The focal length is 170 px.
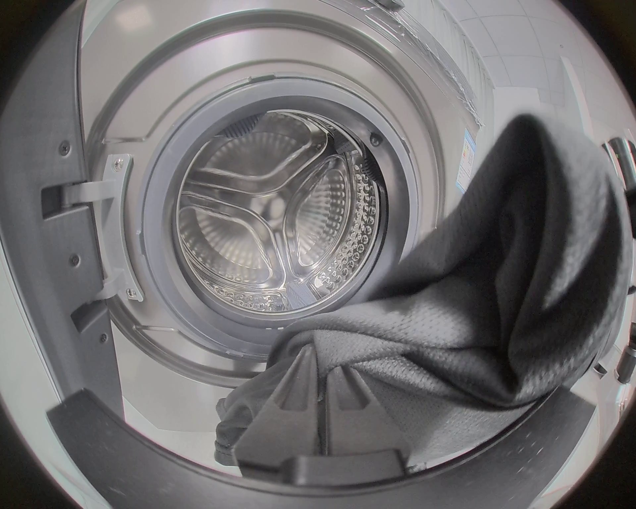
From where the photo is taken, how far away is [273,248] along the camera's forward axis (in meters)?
0.459

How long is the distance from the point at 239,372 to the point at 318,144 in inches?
20.16

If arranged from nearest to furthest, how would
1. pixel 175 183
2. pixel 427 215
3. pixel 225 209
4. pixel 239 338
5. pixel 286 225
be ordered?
1. pixel 175 183
2. pixel 239 338
3. pixel 427 215
4. pixel 225 209
5. pixel 286 225

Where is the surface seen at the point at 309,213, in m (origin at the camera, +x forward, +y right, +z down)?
(0.465, -0.023, -0.111)

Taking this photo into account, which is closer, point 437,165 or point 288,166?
point 437,165

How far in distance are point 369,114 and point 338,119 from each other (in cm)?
3.4

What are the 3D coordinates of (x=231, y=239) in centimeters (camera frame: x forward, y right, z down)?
(40.6, -21.7, -3.7)

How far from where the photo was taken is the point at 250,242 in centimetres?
42.9

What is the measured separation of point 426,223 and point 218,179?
1.415 feet

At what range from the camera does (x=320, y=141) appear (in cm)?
40.7

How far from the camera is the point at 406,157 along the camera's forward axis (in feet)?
0.584

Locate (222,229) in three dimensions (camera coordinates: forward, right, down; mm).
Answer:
(390, -235, -62)

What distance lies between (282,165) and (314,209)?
14.4cm

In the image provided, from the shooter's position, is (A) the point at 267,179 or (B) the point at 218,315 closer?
(B) the point at 218,315

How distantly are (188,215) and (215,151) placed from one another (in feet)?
0.534

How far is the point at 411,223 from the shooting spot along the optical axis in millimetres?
223

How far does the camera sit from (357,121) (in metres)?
0.149

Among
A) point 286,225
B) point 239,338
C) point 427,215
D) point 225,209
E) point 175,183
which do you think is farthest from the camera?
point 286,225

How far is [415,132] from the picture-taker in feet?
0.562

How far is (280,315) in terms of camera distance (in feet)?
0.914

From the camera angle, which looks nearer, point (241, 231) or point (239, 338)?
point (239, 338)

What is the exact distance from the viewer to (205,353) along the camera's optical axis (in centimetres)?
16.3

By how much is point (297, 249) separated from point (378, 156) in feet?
1.145
